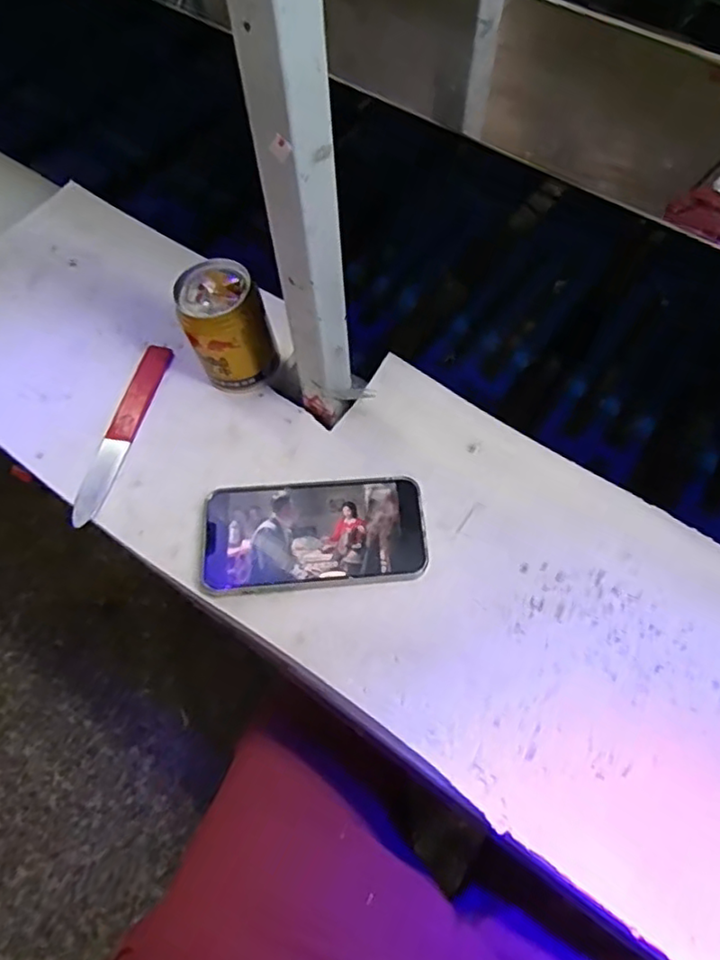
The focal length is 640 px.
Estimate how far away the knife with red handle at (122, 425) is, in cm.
52.4
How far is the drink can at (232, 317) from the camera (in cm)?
52.0
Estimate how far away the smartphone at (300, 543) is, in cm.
48.0
